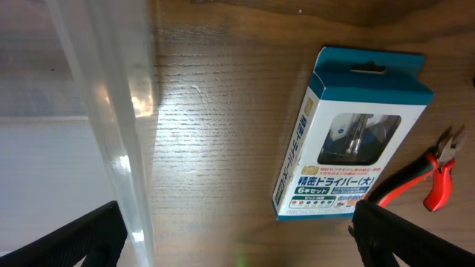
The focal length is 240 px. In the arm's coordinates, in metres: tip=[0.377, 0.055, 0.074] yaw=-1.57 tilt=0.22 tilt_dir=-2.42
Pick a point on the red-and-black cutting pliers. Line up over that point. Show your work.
Red-and-black cutting pliers: pixel (434, 163)
Where the gripper would land: (217, 112)
Error right in the picture ≈ 0.187 m
Error up in the picture ≈ -0.057 m
Picture right, in the arm's axes = (cos(yaw), sin(yaw)) = (cos(-1.57), sin(-1.57)) = (0.001, -1.000)
Picture up, in the arm's axes = (-sin(yaw), cos(yaw)) = (1.000, 0.001)
Move = error right × picture right + error up × picture up = 0.187 × (0.001, -1.000) + (-0.057) × (1.000, 0.001) = (-0.057, -0.187) m
Goal = tip + move = (0.377, 0.055) + (-0.057, -0.187) = (0.320, -0.132) m
Distance to move = √((-0.057)² + (-0.187)²) = 0.195 m
Lined up to begin with (within 0.02 m)? 0.195 ≥ 0.02, so no
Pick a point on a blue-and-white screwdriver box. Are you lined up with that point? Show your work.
Blue-and-white screwdriver box: pixel (367, 99)
Where the gripper would land: (217, 112)
Error right in the picture ≈ 0.091 m
Error up in the picture ≈ 0.017 m
Picture right, in the arm's axes = (cos(yaw), sin(yaw)) = (cos(-1.57), sin(-1.57)) = (0.001, -1.000)
Picture up, in the arm's axes = (-sin(yaw), cos(yaw)) = (1.000, 0.001)
Move = error right × picture right + error up × picture up = 0.091 × (0.001, -1.000) + 0.017 × (1.000, 0.001) = (0.017, -0.091) m
Goal = tip + move = (0.377, 0.055) + (0.017, -0.091) = (0.394, -0.036) m
Distance to move = √(0.017² + (-0.091)²) = 0.093 m
Lined up (within 0.02 m)? 0.093 ≥ 0.02, so no
